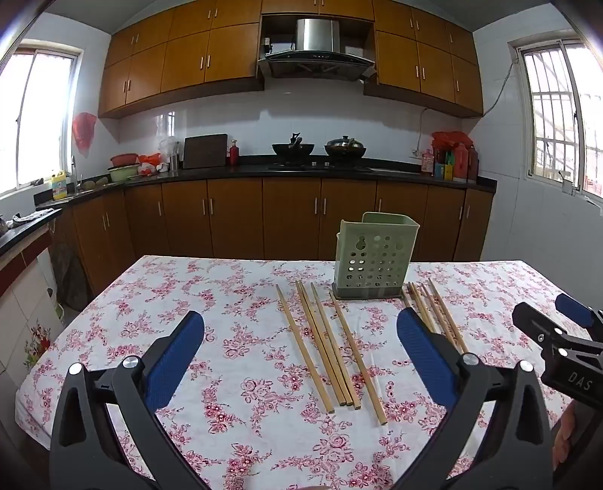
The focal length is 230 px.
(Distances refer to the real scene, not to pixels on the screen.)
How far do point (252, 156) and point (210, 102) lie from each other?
681 millimetres

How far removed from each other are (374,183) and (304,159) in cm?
53.8

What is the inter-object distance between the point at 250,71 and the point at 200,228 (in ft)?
3.997

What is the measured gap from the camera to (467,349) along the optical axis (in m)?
0.260

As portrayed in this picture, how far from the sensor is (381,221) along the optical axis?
400 mm

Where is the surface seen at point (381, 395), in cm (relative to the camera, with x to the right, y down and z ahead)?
(9.3, 17.3, 21.4)

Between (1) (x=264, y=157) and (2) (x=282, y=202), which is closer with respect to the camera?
(2) (x=282, y=202)

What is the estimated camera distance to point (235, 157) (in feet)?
6.054

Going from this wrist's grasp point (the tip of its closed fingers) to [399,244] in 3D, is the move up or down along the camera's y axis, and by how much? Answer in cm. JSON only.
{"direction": "up", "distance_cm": 3.6}

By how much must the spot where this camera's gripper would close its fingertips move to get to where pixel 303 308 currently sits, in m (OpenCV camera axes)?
(0.004, 0.070, 0.243)

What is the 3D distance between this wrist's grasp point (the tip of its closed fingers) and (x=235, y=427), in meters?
0.168

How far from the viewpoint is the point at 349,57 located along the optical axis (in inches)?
48.47

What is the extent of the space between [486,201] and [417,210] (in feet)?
2.471

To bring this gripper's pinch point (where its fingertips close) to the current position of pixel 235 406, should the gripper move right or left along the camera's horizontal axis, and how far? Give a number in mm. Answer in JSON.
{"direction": "left", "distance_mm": 70}

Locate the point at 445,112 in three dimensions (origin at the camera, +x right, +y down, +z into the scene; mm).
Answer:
(1452, -1334, 1725)

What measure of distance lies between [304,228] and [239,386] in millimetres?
1384

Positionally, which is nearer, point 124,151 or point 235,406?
point 235,406

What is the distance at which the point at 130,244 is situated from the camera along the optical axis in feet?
5.000

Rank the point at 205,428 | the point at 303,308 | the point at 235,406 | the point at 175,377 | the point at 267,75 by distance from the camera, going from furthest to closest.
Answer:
the point at 267,75
the point at 303,308
the point at 235,406
the point at 205,428
the point at 175,377

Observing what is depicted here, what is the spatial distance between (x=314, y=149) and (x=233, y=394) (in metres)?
1.968

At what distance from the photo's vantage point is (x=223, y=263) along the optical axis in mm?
501

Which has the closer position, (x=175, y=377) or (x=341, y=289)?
(x=175, y=377)

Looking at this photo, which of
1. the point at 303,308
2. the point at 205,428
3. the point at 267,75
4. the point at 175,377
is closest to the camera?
the point at 175,377

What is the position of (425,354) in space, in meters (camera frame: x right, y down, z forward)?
(0.051, 0.045, 0.078)

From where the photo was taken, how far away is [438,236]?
1614mm

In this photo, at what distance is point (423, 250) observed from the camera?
1661 mm

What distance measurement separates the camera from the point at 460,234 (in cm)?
161.0
